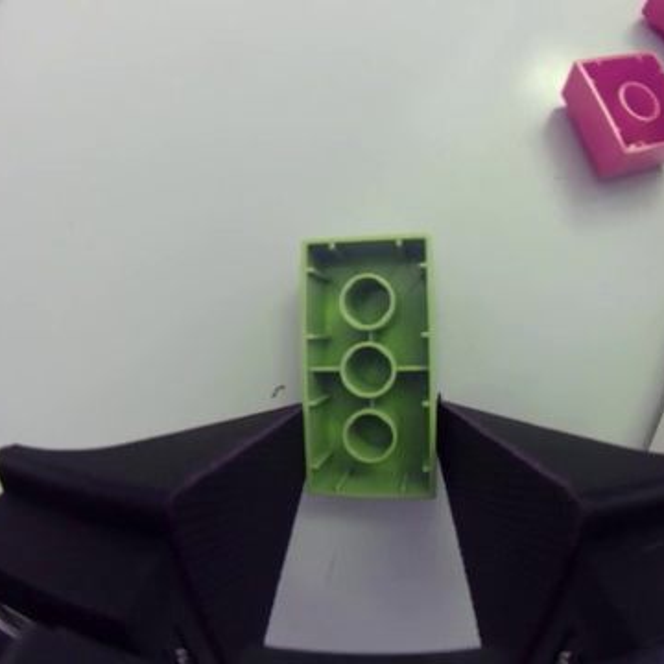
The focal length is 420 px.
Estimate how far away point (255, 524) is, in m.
0.061
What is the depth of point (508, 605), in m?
0.051
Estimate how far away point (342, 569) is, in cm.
11.4
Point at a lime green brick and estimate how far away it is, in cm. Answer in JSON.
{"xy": [367, 332], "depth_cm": 9.9}
